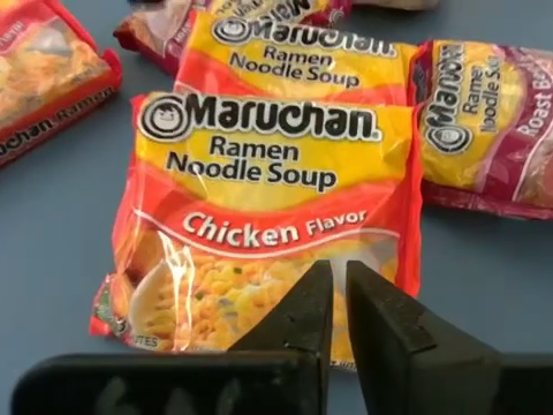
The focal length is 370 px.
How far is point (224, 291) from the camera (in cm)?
13.9
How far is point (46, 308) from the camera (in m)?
0.166
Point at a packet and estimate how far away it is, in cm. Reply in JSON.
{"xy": [251, 202], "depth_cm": 14.9}
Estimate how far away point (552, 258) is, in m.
0.188
